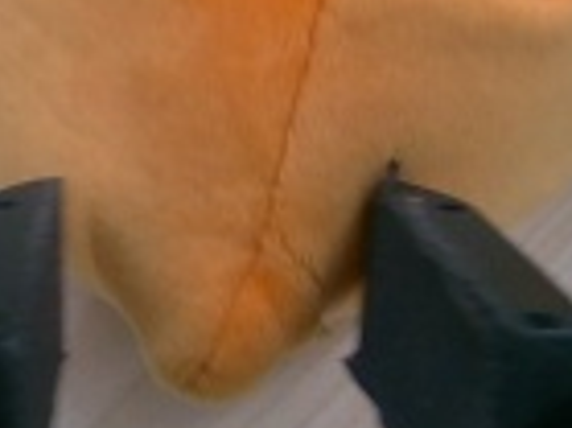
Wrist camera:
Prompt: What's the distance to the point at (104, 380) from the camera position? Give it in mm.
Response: Roughly 163 mm.

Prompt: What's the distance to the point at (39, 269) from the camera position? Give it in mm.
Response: Roughly 83 mm.

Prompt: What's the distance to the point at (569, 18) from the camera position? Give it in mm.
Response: Roughly 116 mm.

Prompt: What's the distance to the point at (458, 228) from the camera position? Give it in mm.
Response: Roughly 93 mm.

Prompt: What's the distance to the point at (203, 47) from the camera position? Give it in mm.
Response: Roughly 107 mm.

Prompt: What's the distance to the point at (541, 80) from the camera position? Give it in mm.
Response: Roughly 114 mm.

